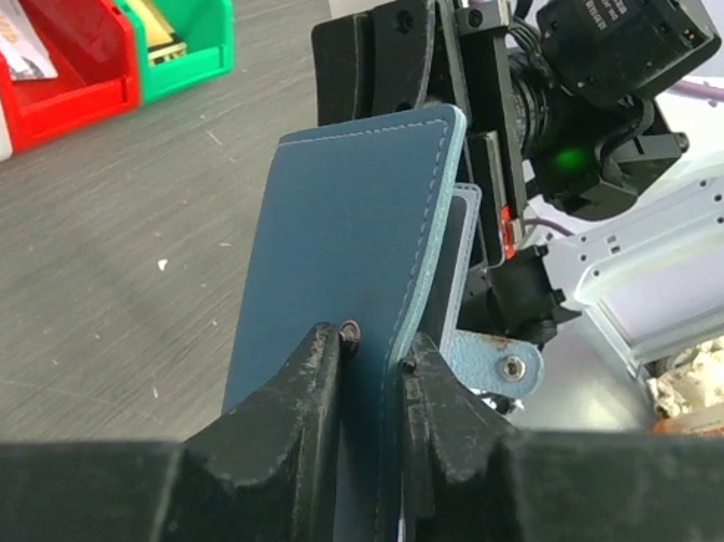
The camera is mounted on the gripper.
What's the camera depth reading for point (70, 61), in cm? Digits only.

53.2

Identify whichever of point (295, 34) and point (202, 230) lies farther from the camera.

point (295, 34)

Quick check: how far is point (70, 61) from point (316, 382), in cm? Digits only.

52.4

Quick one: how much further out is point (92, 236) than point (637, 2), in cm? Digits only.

23.8

